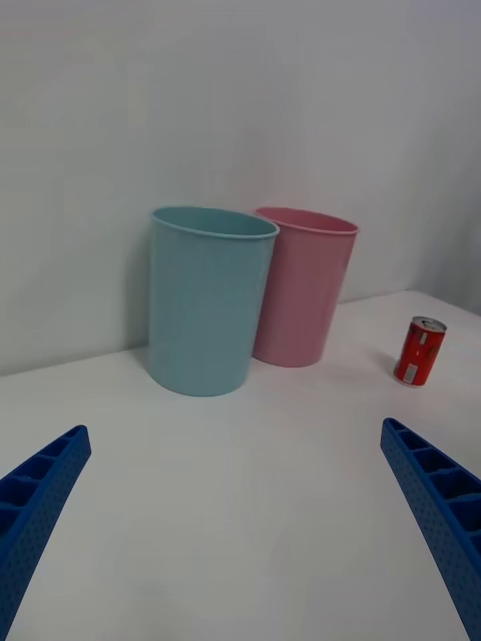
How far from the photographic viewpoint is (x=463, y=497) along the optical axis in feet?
0.354

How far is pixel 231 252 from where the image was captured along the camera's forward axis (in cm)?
43.7

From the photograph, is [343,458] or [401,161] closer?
[343,458]

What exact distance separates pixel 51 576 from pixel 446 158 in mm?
1053

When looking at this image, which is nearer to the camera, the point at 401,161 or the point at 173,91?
the point at 173,91

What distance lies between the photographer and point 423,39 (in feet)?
2.368

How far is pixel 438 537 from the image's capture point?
0.105 meters

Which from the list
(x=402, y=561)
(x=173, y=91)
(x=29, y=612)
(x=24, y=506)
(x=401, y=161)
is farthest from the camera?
(x=401, y=161)

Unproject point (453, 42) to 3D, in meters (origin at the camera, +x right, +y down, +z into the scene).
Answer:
(0.423, -0.553, 0.770)

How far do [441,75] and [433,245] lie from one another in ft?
1.334

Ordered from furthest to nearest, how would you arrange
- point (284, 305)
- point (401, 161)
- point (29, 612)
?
1. point (401, 161)
2. point (284, 305)
3. point (29, 612)

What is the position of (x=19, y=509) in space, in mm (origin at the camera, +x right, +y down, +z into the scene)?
(-58, 49, 103)

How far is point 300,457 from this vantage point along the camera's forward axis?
435 mm

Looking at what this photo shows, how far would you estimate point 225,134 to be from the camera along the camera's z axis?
56.7 cm

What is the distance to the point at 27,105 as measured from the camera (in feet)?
1.371

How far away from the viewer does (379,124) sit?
0.746m

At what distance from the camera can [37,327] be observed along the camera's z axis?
1.669ft

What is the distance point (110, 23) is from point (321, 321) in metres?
0.457

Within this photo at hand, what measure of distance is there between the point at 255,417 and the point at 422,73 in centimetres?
74.1

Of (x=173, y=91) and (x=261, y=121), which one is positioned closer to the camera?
(x=173, y=91)

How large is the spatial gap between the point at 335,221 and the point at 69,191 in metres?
0.398

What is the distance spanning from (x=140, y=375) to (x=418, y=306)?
28.30 inches

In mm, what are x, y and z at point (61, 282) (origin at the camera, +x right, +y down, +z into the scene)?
(-229, -51, 507)
